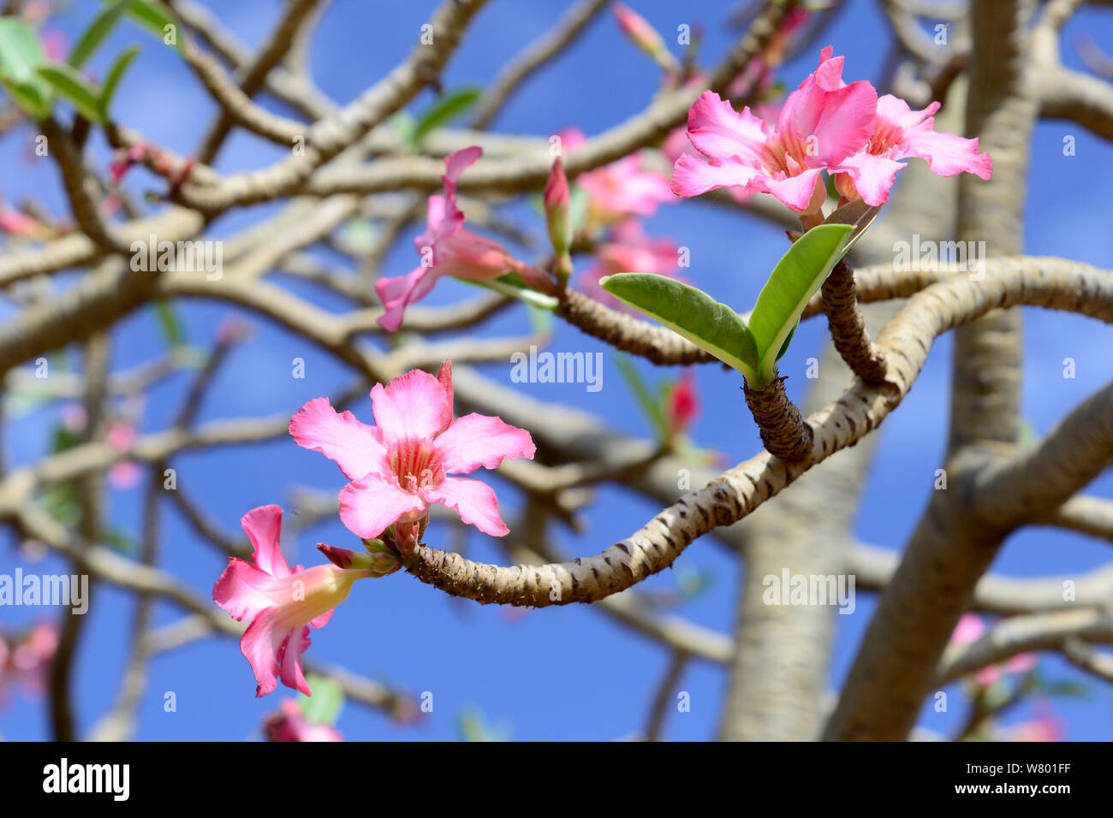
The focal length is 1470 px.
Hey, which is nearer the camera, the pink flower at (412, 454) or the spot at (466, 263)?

the pink flower at (412, 454)

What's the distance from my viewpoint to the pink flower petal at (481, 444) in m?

0.34 m

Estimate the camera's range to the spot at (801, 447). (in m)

0.36 m

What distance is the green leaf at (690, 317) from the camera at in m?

0.33 m

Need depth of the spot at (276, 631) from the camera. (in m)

0.35 m

